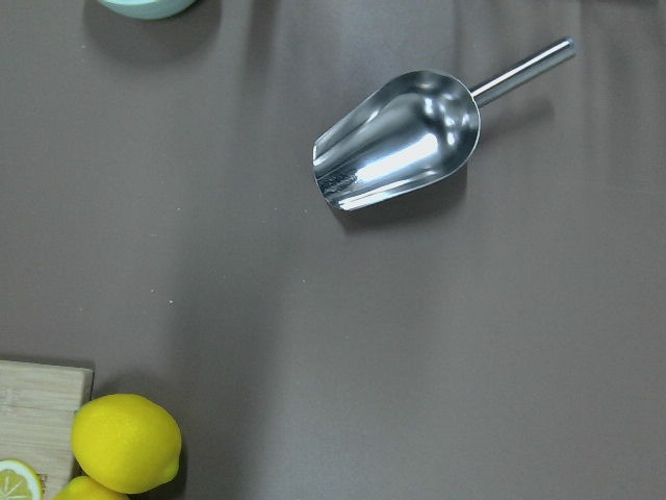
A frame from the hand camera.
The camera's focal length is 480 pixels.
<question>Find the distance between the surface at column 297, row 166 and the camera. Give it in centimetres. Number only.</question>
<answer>43.9</answer>
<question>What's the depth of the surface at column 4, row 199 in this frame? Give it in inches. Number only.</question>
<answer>17.4</answer>
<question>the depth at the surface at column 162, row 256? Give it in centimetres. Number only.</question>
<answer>43.0</answer>
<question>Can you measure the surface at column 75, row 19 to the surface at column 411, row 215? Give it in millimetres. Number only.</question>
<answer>377</answer>
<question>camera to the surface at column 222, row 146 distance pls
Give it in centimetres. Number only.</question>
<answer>44.4</answer>
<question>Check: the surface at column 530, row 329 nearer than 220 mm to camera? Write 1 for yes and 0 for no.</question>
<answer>0</answer>
